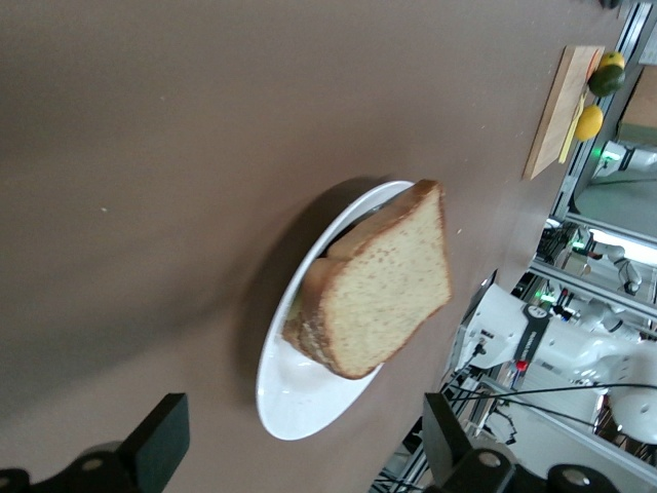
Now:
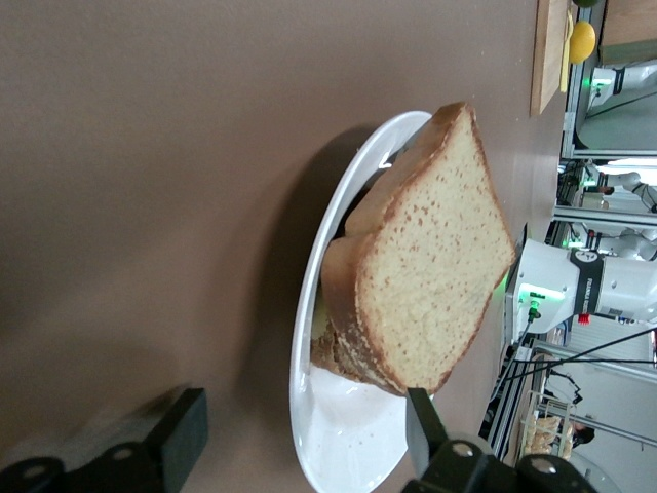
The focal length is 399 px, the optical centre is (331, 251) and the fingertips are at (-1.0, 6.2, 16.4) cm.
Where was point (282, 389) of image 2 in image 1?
[257, 349]
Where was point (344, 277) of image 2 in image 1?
[317, 285]
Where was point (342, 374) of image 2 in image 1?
[299, 350]
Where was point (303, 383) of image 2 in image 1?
[272, 349]
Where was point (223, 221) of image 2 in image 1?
[250, 229]
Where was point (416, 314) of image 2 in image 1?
[360, 321]
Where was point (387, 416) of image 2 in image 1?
[324, 391]
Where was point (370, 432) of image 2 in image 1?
[309, 399]
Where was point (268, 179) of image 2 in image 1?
[286, 206]
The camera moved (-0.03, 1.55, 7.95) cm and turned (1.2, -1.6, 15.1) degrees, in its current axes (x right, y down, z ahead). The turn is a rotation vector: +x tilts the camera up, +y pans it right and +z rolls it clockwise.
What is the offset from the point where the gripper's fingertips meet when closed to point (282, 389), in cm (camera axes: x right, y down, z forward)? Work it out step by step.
In image 1: (257, 349)
Lens distortion: small
Corrected for the turn = (257, 349) rotated by (-1.2, 1.6, -15.1) degrees = (297, 372)
Shift in y = 372 − 389 = -17 px
Pixels from centre = 372 − 251 = 121 px
Depth = (focal length × move down − pixels from centre × move ahead) / shift = (399 × 1.55 − 121 × 7.95) / (-17) = (618.45 − 961.95) / (-17) = -343.5 / (-17) = 20.2 cm
Right of the camera = (x − centre x) × depth / focal length = (282 − 331) × 20.2 / 399 = -2.5 cm
Down from the camera = (y − centre y) × depth / focal length = (389 − 251) × 20.2 / 399 = 7.0 cm
Offset = (right, down, depth) − fingertips = (-2.5, 7.0, 20.2) − (-1.0, 6.2, 16.4) = (-1.5, 0.8, 3.8) cm
Between the fingers? no
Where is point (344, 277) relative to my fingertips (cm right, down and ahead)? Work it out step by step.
In image 1: (317, 285)
Lens distortion: small
Corrected for the turn = (317, 285) rotated by (-1.2, 1.6, -15.1) degrees = (338, 294)
Shift in y = 294 − 277 = 17 px
Pixels from centre = 294 − 251 = 43 px
Depth = (focal length × move down − pixels from centre × move ahead) / shift = (399 × 1.55 − 43 × 7.95) / 17 = (618.45 − 341.85) / 17 = 276.6 / 17 = 16.3 cm
Right of the camera = (x − centre x) × depth / focal length = (344 − 331) × 16.3 / 399 = 0.5 cm
Down from the camera = (y − centre y) × depth / focal length = (277 − 251) × 16.3 / 399 = 1.1 cm
Offset = (right, down, depth) − fingertips = (0.5, 1.1, 16.3) − (-1.0, 6.2, 16.4) = (1.5, -5.1, -0.1) cm
Between the fingers? no
